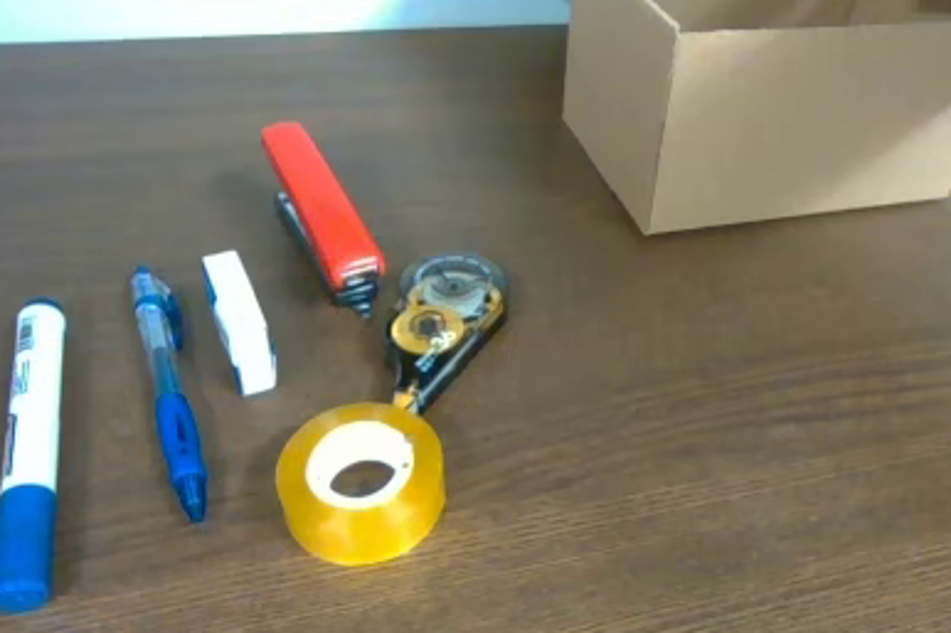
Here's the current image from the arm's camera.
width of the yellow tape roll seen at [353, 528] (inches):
2.0
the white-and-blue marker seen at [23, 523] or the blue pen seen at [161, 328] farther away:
blue pen
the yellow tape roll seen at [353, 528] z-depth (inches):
9.8
